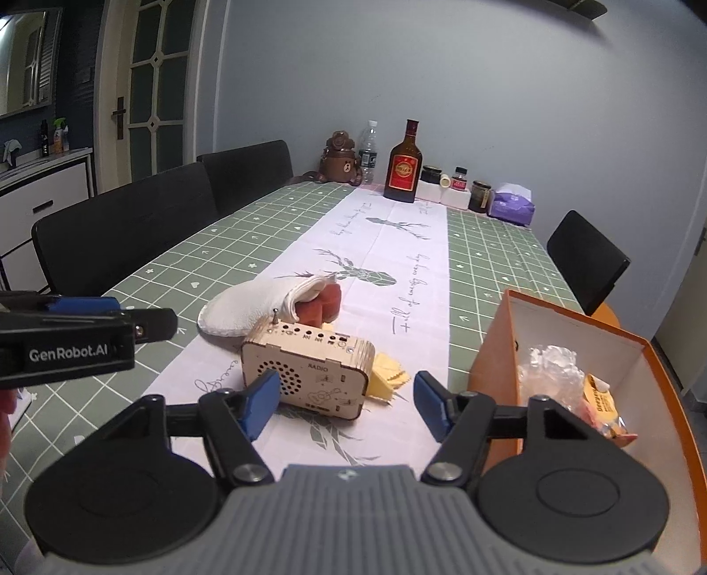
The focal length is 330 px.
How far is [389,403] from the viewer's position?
1.068 feet

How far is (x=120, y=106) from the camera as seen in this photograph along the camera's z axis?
1.286 m

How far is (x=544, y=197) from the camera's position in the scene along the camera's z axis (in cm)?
98.4

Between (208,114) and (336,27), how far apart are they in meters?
0.622

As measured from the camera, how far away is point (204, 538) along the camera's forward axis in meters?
0.038

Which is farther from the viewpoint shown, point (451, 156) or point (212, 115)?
point (212, 115)

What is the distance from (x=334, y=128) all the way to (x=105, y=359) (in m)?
1.144

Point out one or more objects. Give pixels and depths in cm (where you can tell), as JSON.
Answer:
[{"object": "open orange cardboard box", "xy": [494, 350]}, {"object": "yellow packet", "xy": [601, 397], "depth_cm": 27.2}, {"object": "small pale plywood radio box", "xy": [309, 369], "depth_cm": 27.3}]

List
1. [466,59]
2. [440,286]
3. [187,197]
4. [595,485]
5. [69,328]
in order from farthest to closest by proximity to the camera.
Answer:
1. [466,59]
2. [187,197]
3. [440,286]
4. [69,328]
5. [595,485]

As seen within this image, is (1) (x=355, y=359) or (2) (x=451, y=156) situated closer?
(1) (x=355, y=359)

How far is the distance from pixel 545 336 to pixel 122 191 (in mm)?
676

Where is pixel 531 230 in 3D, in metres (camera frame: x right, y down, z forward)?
(0.613, -0.227, 0.974)

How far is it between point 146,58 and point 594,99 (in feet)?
6.593

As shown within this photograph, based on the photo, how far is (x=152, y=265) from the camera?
486 mm

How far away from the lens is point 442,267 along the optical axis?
0.615 metres

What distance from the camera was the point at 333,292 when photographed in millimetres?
425

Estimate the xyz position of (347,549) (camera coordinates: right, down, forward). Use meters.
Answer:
(0.000, 0.036, 0.038)

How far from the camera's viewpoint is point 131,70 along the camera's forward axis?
3.856ft
